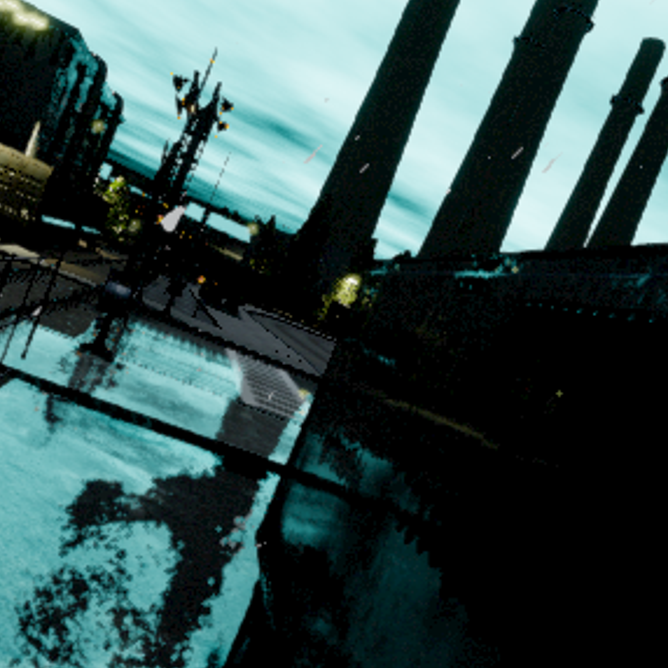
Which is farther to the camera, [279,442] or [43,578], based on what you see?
[279,442]

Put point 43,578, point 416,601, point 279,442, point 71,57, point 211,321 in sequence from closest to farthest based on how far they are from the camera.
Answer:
point 416,601
point 43,578
point 279,442
point 211,321
point 71,57

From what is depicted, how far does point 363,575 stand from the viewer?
3749 mm

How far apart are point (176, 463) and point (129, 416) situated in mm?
1279

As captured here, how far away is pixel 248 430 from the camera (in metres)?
15.9

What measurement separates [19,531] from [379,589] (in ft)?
18.0

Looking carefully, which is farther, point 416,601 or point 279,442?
point 279,442

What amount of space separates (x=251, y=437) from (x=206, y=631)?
26.1ft

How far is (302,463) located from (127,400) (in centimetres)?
847

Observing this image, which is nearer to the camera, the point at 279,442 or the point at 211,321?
the point at 279,442

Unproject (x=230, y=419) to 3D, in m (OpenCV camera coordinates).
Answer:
(-2.25, 1.92, 16.32)

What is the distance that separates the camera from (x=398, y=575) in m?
3.30

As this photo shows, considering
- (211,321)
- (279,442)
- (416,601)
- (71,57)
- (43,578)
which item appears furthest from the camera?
(71,57)

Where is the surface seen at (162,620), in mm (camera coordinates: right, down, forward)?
(-1699, 2843, 7264)

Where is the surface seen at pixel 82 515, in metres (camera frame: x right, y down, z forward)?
(-3.02, 2.22, 9.10)

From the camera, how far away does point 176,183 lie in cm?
3442

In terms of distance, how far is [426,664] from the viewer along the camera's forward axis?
2.67 m

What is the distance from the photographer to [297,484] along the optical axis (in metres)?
6.24

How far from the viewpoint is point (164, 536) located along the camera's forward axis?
9.48 metres

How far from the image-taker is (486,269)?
3984mm

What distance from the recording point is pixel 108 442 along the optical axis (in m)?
12.1

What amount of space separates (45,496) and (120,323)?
18.7 m

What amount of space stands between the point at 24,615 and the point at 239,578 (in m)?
3.09
